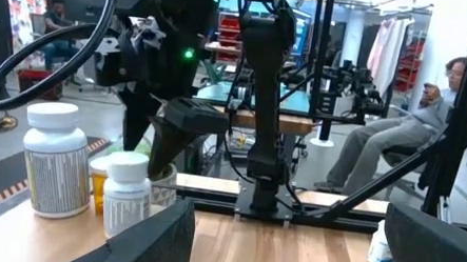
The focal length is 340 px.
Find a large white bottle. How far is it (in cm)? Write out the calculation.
Position in the image: (55, 157)
Edges: (52, 103), (61, 218)
Apparent size = sqrt((61 - 52)^2 + (218 - 103)^2) = 115 px
Actual size: about 13.8 cm
Depth = focal length * actual size / apparent size = 340 * 13.8 / 115 = 40.8 cm
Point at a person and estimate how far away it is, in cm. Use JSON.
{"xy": [406, 141], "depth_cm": 265.6}
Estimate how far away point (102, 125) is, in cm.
380.4
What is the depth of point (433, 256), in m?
0.082
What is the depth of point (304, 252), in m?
0.670
